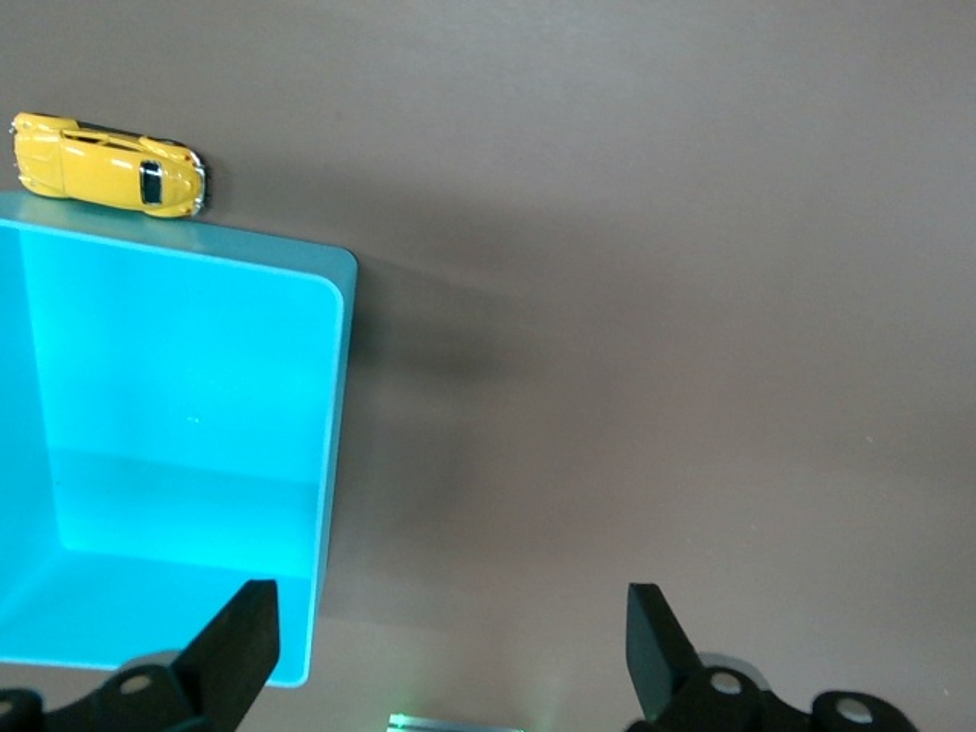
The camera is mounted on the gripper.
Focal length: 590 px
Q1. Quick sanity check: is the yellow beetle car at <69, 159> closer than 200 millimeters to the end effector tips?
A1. No.

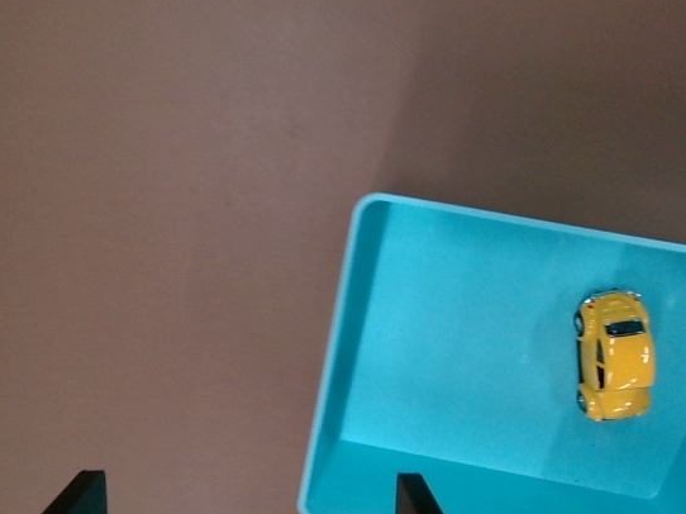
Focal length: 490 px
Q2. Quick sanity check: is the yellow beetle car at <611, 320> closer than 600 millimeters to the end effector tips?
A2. Yes.

